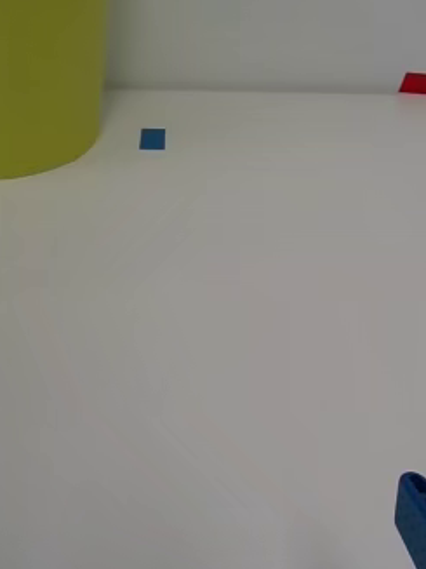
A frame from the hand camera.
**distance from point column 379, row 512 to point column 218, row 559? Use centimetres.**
~6.6 centimetres

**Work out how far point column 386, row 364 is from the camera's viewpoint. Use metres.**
~0.328 metres

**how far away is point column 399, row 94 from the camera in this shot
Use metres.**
~0.629 metres

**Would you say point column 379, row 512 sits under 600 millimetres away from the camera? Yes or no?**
yes

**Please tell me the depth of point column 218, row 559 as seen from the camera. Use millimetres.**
~237 millimetres

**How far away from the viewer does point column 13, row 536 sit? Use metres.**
~0.237 metres

